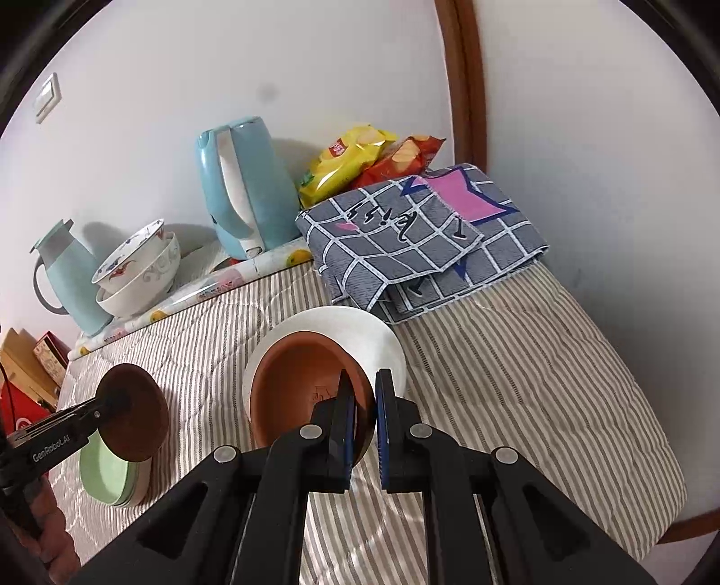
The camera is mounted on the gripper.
* **the white bowl at x=374, y=338 depth from viewpoint (cm):** 21.2
* **range delta the spot at pixel x=449, y=109 minus the spot at pixel x=444, y=263 (cm):** 15.8
* **the spot at pixel x=574, y=200 observed depth (cm):** 31.0
* **range to the terracotta bowl at x=302, y=387 (cm):** 12.9
* **camera distance the spot at pixel x=442, y=341 minus the spot at pixel x=262, y=469 (cm):** 19.3
